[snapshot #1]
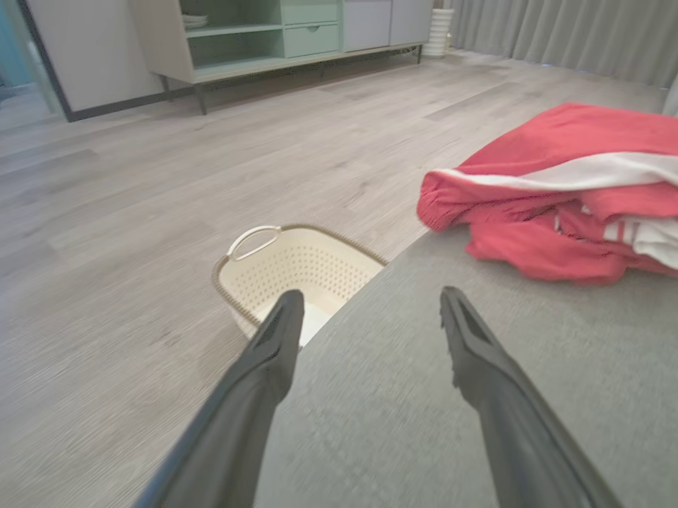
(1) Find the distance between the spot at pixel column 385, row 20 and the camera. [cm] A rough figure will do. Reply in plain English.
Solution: 233 centimeters, roughly.
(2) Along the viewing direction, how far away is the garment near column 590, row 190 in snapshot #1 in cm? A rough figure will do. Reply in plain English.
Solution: That's 22 centimeters.
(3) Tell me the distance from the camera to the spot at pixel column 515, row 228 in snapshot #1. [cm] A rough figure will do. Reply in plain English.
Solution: Depth: 24 centimeters.
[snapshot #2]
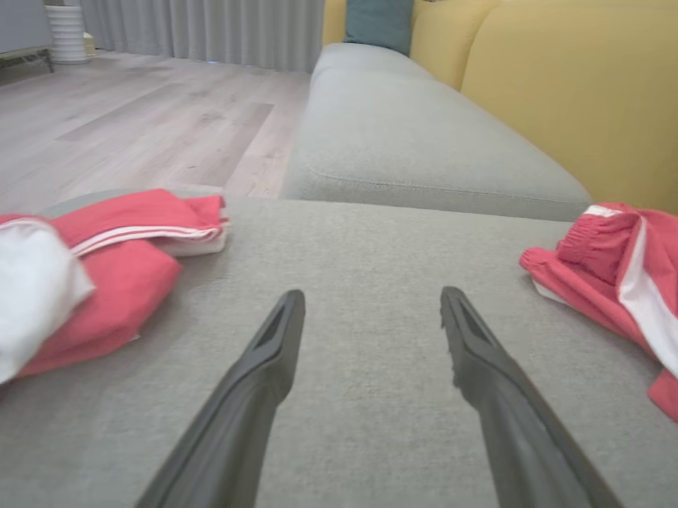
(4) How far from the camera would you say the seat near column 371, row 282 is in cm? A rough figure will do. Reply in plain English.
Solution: Around 25 centimeters.
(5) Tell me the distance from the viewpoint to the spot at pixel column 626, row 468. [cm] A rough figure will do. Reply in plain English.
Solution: Estimated at 15 centimeters.
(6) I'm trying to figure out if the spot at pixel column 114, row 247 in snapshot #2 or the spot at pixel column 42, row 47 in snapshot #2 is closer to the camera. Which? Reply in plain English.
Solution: The spot at pixel column 114, row 247 in snapshot #2 is closer.
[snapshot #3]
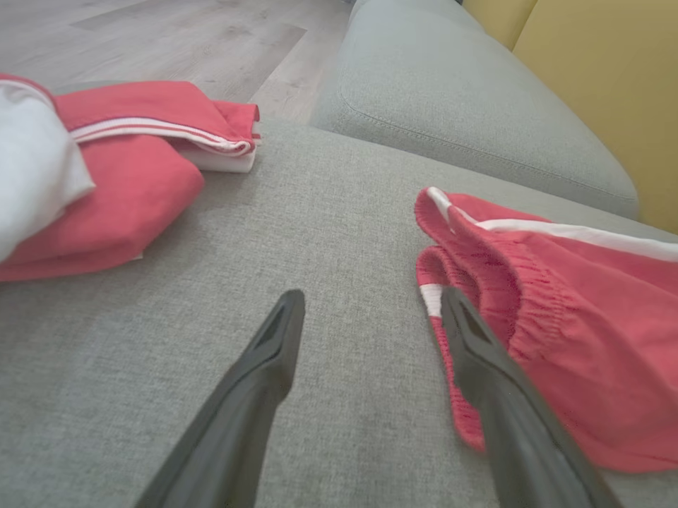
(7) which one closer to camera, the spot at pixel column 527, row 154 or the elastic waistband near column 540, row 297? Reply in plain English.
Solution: Pretty sure it's the elastic waistband near column 540, row 297.
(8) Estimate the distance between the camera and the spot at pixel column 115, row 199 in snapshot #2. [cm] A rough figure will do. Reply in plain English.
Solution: About 26 centimeters.
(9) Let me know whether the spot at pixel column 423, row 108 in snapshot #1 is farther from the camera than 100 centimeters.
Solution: yes
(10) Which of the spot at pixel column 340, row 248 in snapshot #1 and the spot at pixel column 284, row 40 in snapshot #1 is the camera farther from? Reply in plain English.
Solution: The spot at pixel column 284, row 40 in snapshot #1, by depth.
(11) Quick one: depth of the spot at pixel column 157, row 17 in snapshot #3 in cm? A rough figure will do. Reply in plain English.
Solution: About 156 centimeters from the camera.
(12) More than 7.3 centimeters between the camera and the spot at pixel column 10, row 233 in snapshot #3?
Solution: yes
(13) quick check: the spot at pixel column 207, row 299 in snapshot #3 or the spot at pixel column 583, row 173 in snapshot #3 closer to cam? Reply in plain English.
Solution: Closer: the spot at pixel column 207, row 299 in snapshot #3
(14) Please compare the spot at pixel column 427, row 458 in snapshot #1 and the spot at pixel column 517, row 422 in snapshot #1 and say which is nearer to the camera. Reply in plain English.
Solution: The spot at pixel column 517, row 422 in snapshot #1 is closer to the camera.
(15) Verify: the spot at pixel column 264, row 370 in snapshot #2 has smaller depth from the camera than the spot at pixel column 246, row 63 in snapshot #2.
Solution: yes
